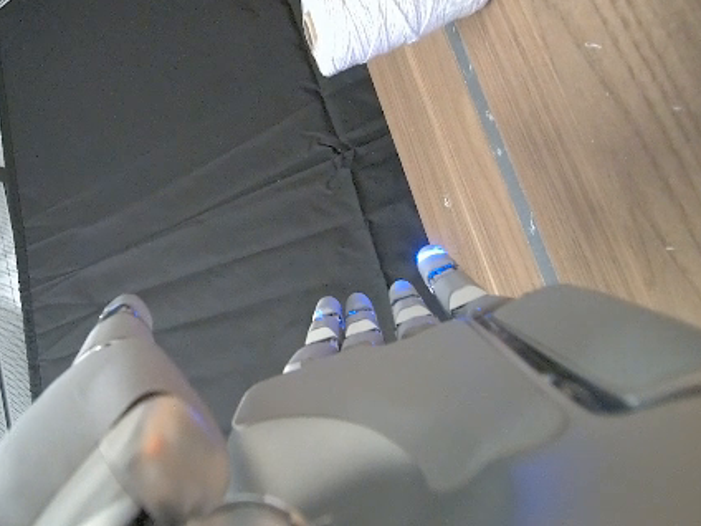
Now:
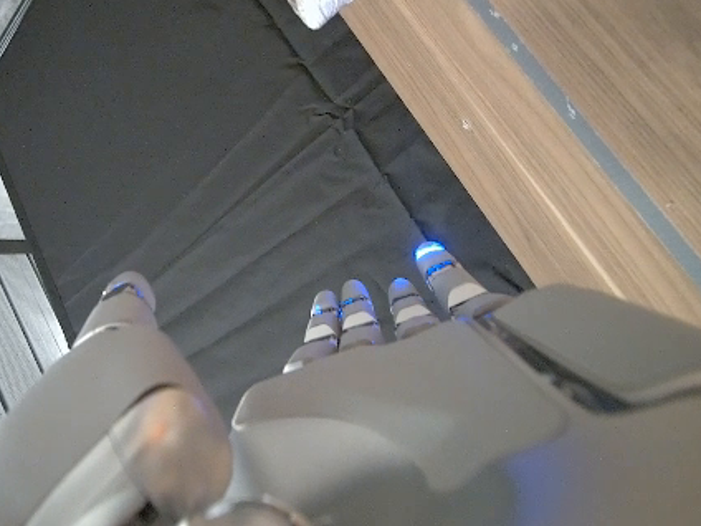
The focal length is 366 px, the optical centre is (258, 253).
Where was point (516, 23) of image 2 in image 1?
[504, 132]
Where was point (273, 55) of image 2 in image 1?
[294, 74]
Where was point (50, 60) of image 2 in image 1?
[78, 3]
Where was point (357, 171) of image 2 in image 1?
[344, 209]
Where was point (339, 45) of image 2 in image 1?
[357, 87]
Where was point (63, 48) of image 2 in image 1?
out of view
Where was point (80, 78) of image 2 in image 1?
[102, 31]
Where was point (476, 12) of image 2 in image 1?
[476, 108]
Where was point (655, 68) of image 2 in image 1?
[602, 217]
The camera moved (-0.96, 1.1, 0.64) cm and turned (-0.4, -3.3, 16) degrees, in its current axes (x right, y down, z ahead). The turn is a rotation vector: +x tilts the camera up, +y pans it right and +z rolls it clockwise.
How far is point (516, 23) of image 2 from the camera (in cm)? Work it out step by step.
In image 1: (504, 132)
Lens distortion: small, but non-square pixels can throw off triangulation
Estimated depth ≈ 22.1 cm
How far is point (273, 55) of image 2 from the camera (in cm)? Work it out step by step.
In image 1: (294, 74)
Lens distortion: small, but non-square pixels can throw off triangulation
Estimated depth ≈ 66.4 cm
